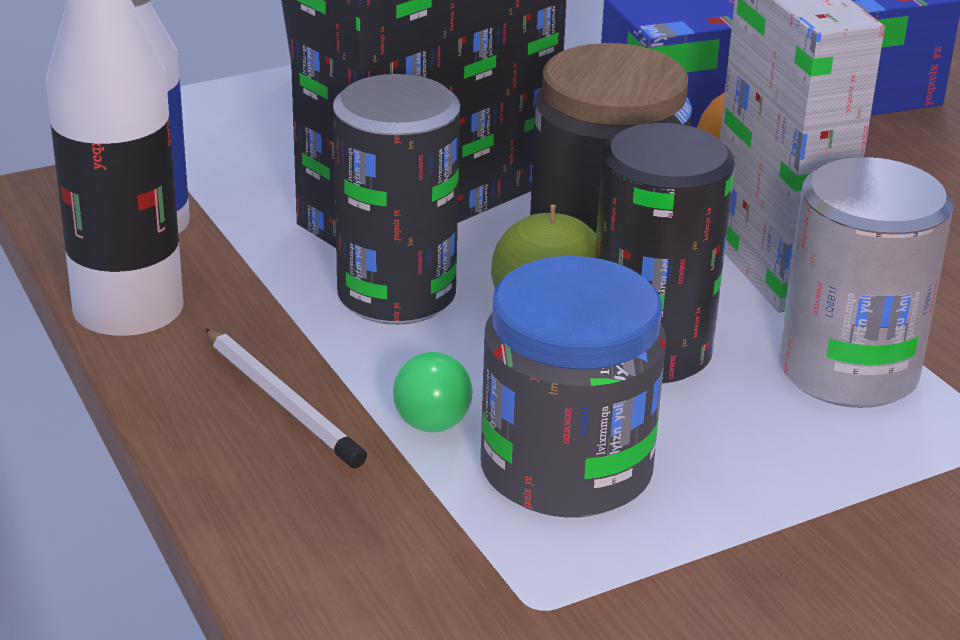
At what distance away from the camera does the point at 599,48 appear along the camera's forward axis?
101.1cm

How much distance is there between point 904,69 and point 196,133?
1.545 ft

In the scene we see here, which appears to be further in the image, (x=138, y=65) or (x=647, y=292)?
(x=138, y=65)

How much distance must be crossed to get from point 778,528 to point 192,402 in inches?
11.78

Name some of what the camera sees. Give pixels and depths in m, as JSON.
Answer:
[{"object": "ball", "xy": [432, 392], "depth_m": 0.859}]

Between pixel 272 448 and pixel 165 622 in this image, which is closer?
pixel 272 448

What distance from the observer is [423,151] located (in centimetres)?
90.8

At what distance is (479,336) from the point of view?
95.8cm

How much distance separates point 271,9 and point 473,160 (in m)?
2.388

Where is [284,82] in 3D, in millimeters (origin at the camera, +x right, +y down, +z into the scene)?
(-134, -163, 1219)

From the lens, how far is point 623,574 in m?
0.798

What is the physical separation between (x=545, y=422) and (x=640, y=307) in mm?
67

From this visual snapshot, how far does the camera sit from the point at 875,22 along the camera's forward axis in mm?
908

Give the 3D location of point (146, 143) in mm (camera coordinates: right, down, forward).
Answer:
(-169, -89, 898)

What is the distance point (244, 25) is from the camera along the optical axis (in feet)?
10.778

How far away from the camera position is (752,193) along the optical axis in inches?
39.02

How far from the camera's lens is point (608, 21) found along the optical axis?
116.1cm
